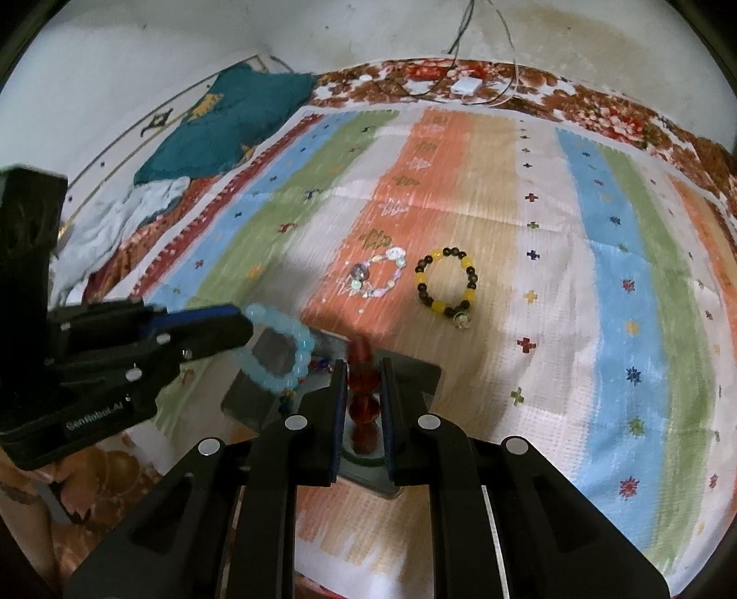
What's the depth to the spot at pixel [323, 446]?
7.2 cm

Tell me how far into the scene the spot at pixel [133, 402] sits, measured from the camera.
7.0 cm

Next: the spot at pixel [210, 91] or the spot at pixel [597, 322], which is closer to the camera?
the spot at pixel [597, 322]

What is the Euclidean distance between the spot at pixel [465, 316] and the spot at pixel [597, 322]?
15.0 cm

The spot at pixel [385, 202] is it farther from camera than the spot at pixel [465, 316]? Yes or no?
yes

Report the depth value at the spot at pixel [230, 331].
13.0 cm

